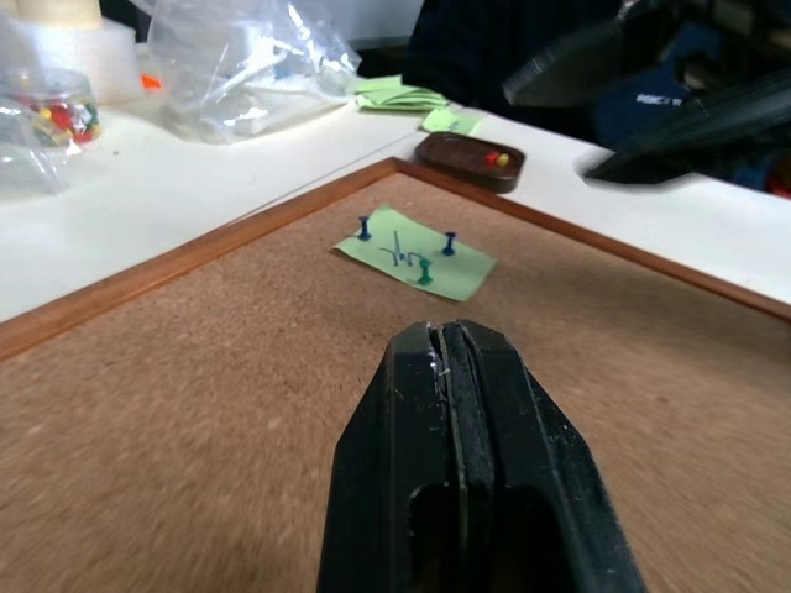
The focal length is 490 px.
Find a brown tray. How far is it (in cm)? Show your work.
Position in the image: (471, 159)
Endpoints: (420, 142), (519, 175)
Size in pixels = sqrt((519 - 420)^2 + (175 - 142)^2) = 104 px
Actual size: about 9.3 cm
Depth = focal length * actual size / size in pixels = 490 * 9.3 / 104 = 43.8 cm
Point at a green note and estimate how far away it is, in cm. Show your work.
Position in the image: (415, 253)
Endpoints: (359, 227), (482, 281)
Size in pixels = sqrt((482 - 359)^2 + (281 - 227)^2) = 134 px
Actual size: about 7.6 cm
Depth = focal length * actual size / size in pixels = 490 * 7.6 / 134 = 27.8 cm
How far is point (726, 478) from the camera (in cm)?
17.4
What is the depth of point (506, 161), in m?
0.42
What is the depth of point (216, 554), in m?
0.13
